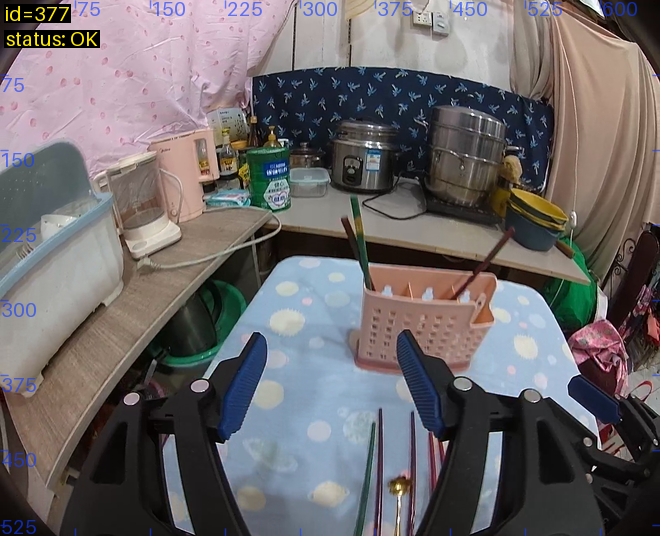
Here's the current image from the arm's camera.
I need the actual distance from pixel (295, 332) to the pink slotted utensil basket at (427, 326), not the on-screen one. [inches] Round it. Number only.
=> 9
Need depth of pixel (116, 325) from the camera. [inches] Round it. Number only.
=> 12
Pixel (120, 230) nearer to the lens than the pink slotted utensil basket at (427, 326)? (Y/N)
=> N.
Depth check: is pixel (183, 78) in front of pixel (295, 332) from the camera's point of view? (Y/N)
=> N.
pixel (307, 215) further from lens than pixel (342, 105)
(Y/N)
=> N.
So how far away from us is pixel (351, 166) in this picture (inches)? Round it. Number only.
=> 33
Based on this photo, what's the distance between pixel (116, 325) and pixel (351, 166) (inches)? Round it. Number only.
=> 32
